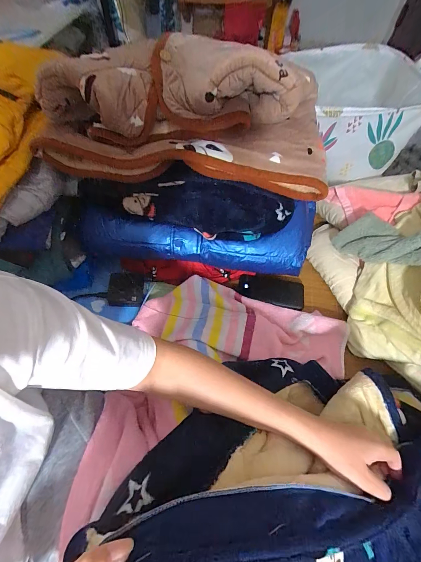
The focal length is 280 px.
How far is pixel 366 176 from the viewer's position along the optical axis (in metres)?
0.87

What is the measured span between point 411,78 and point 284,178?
805 millimetres

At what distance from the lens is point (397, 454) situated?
358 mm

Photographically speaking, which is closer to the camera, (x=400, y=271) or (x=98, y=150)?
(x=98, y=150)

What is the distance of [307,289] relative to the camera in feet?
2.28

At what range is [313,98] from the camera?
55.1 cm

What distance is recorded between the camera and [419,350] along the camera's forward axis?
510 millimetres

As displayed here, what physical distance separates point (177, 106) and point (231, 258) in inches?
10.85

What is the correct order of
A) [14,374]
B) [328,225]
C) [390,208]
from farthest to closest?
1. [328,225]
2. [390,208]
3. [14,374]

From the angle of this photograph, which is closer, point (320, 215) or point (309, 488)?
point (309, 488)

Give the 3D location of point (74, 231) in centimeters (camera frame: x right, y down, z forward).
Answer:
(-28.7, -10.5, 59.3)

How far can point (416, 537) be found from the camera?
0.35m

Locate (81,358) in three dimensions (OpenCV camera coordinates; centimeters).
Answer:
(-12.1, 7.3, 26.3)

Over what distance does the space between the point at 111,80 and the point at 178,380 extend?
1.367 feet

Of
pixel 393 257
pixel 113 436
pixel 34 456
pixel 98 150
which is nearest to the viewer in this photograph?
pixel 34 456

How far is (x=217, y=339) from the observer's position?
550mm

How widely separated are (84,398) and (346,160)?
0.90 m

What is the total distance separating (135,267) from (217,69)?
0.43 m

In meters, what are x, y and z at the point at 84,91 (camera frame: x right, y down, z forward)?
(-0.178, -0.268, 0.396)

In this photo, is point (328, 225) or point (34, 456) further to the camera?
point (328, 225)

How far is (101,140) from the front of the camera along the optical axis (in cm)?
46.5

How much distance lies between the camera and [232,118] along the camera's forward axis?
16.22 inches

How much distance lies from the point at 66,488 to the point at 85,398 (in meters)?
0.11
